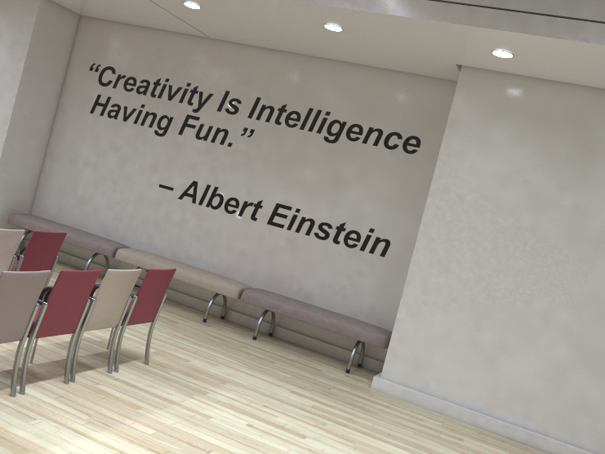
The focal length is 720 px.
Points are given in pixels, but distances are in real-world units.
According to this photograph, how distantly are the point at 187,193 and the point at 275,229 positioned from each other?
1359 mm

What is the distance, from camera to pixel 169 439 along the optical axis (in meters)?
4.83

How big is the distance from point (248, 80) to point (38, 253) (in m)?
3.97

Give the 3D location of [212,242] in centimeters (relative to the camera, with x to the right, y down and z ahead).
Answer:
(-117, 21, 942)

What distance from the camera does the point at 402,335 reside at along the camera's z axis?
767 cm

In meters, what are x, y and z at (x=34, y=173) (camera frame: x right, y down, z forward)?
(-3.89, -0.77, 10.33)

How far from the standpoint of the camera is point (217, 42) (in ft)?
31.3

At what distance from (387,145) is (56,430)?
5397 millimetres

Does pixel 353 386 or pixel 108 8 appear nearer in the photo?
pixel 353 386

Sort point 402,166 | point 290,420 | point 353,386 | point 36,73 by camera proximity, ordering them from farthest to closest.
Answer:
point 36,73 → point 402,166 → point 353,386 → point 290,420

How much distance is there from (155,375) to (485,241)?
3.53 meters

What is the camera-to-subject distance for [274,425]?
571cm

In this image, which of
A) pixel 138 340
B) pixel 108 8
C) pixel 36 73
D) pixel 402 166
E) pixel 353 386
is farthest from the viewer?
pixel 36 73

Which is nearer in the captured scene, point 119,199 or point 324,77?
point 324,77

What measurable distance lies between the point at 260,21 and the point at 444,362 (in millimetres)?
4092

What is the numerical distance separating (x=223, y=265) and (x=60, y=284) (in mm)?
4506

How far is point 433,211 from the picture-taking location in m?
7.61

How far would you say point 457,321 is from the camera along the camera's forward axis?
7489mm

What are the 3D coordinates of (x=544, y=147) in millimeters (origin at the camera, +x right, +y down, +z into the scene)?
(2394, -793, 7270)

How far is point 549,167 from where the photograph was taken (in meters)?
7.25

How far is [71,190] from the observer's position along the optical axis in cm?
1024

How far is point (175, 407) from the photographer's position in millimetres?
5477

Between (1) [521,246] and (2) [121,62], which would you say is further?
(2) [121,62]
